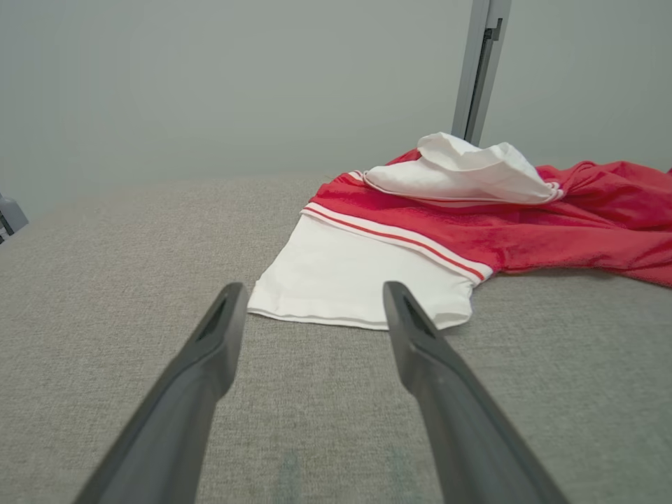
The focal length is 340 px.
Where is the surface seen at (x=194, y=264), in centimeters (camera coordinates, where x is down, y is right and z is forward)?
(1.0, -10.8, 26.3)

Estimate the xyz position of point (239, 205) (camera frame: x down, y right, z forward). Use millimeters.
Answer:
(-46, -97, 345)

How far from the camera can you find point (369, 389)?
17.7cm

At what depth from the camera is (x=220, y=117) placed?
0.636 metres

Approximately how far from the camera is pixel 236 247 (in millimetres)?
278

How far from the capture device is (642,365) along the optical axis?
7.12 inches

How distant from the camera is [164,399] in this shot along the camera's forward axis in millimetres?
63

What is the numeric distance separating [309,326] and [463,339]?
88mm

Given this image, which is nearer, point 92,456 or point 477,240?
point 92,456

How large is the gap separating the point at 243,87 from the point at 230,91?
24 millimetres

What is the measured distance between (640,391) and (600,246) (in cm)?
10.0

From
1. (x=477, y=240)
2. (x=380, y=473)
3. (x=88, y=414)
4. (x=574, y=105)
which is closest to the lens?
(x=380, y=473)

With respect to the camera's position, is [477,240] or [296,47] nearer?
[477,240]

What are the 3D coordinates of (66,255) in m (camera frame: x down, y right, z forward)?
(0.004, -0.233, 0.289)

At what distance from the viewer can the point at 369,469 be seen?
15.0cm

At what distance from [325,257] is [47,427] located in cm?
18.5

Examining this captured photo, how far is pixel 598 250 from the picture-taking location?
233 mm

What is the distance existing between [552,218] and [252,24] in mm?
543

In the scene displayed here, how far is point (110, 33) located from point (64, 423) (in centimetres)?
62.5

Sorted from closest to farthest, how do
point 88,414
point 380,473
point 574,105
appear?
point 380,473, point 88,414, point 574,105

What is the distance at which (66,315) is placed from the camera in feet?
0.746

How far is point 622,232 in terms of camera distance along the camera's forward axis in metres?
0.239

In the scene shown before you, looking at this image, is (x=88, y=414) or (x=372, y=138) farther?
(x=372, y=138)
